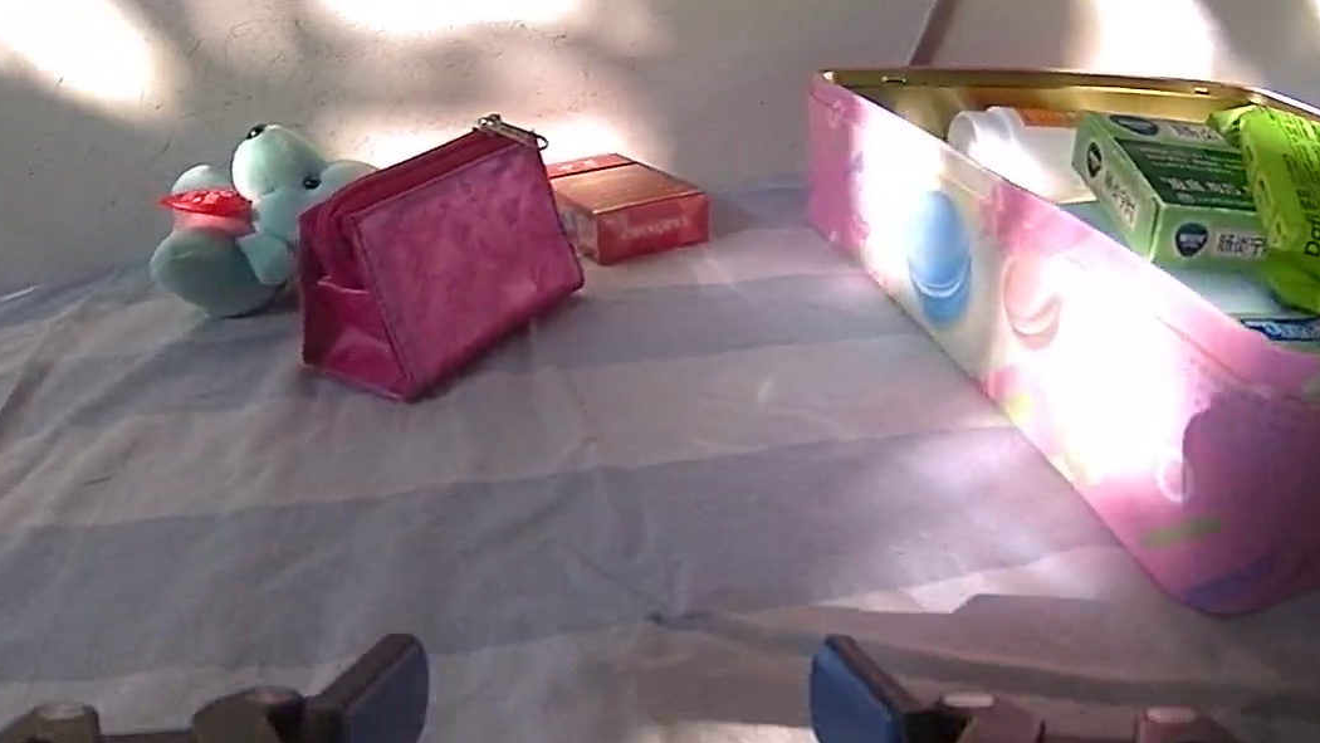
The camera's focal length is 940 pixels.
check: width of the pink zip pouch located at (438, 254) < 6 inches? (yes/no)
yes
depth of the green box located at (1172, 186)
I need it in inches. Round it.
11
Which object lies further away from the lens, the small red box located at (620, 209) or the pink zip pouch located at (438, 254)?
small red box
If you measured straight from the pink zip pouch located at (438, 254) to the green box located at (1172, 186) with a ruler, what would you get (inches)? Round it.
10
Tell me the distance from the camera to the teal plush toy located at (229, 254). I need it in inches. Round it.
13
